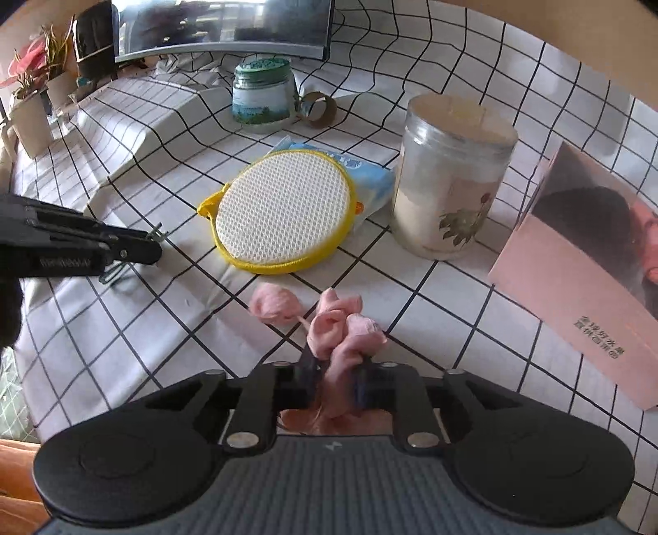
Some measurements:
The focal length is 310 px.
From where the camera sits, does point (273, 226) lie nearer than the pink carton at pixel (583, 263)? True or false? False.
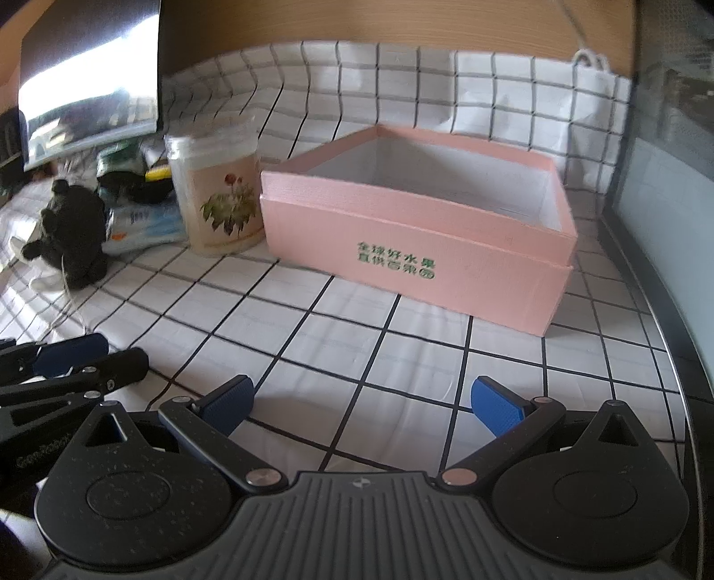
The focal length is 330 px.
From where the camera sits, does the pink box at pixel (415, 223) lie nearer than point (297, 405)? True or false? False.
